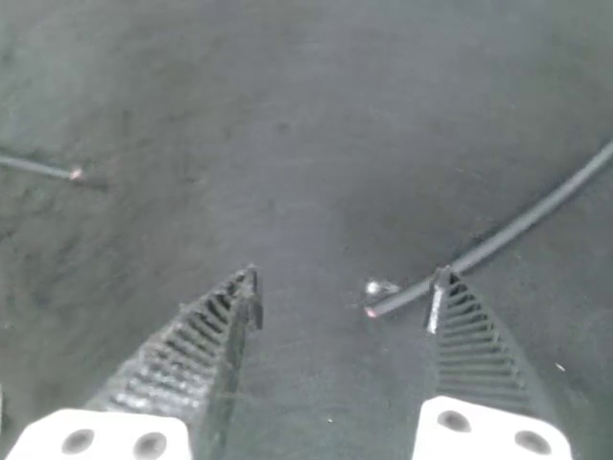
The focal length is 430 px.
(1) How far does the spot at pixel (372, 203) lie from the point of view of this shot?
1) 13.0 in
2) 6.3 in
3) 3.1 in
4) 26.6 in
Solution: 2)
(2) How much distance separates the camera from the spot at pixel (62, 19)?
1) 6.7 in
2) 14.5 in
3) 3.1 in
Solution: 1)
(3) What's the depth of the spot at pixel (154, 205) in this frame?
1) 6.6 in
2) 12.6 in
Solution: 1)
